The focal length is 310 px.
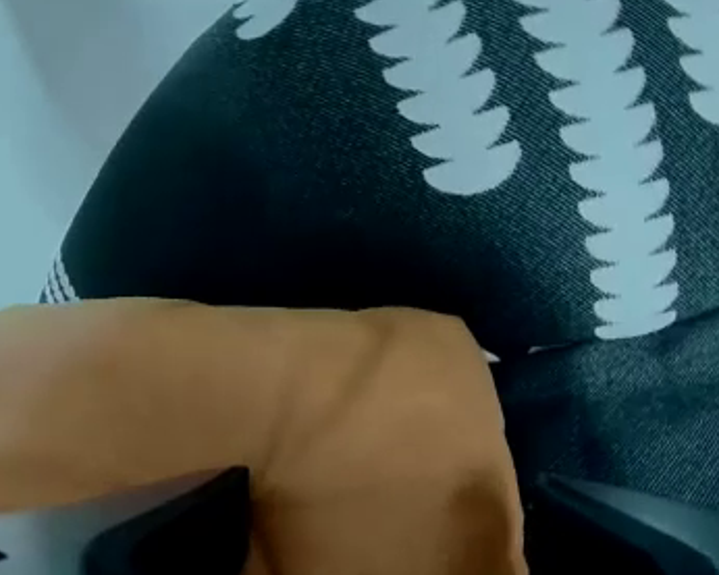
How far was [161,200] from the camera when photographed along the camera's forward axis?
0.747 feet

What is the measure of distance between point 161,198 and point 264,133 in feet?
0.375

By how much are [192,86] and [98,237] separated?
0.673ft

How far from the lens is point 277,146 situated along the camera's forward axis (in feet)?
0.569

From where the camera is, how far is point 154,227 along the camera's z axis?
0.241m

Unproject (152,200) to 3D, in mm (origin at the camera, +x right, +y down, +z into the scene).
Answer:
(-166, -73, 232)

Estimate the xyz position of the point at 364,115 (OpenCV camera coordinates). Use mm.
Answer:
(2, -87, 151)

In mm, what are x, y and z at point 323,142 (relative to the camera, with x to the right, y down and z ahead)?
(-20, -78, 163)

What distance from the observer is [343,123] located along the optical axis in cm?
15.7

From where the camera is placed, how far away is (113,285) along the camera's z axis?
0.987ft

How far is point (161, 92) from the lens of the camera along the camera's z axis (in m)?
0.196

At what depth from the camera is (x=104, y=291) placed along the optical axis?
31.5 cm

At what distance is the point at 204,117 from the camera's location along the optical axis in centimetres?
18.6

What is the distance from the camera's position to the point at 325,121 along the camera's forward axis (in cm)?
16.0
